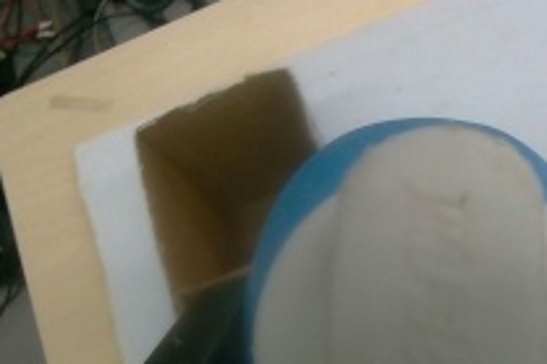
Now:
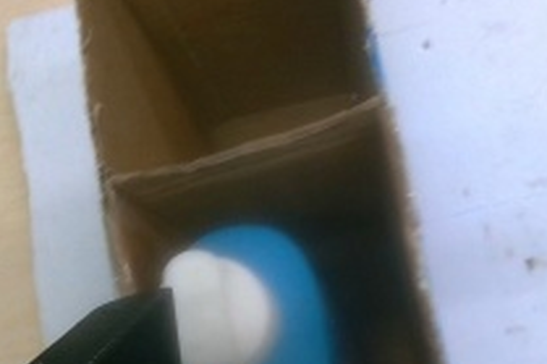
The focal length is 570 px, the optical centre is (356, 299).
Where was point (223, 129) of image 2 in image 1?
[242, 212]
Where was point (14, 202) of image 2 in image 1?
[95, 281]
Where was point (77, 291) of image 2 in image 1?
[149, 344]
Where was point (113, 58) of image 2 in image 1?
[164, 206]
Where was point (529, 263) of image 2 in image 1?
hidden
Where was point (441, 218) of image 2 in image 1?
hidden
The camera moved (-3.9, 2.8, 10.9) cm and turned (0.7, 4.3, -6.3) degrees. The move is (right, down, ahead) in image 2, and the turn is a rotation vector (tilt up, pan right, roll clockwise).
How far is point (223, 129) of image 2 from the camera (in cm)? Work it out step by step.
Same point in image 1: (242, 212)
Lens distortion: small
Without the rotation = (242, 212) rotated by (-0.7, -4.3, 6.3) degrees = (207, 203)
Shift in y = 203 - 129 = 74 px
Pixels from centre = 203 - 299 = -96 px
Depth = (focal length * move down - pixels from centre * move ahead) / shift = (570 * 2.8 - (-96) * 10.9) / 74 = (1596 - (-1046.4)) / 74 = 2642.4 / 74 = 35.7 cm
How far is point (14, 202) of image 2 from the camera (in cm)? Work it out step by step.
Same point in image 1: (95, 281)
Lens distortion: small
Without the rotation = (95, 281) rotated by (-0.7, -4.3, 6.3) degrees = (45, 255)
Shift in y = 255 - 202 = 53 px
Pixels from centre = 255 - 299 = -44 px
Depth = (focal length * move down - pixels from centre * move ahead) / shift = (570 * 2.8 - (-44) * 10.9) / 53 = (1596 - (-479.6)) / 53 = 2075.6 / 53 = 39.2 cm
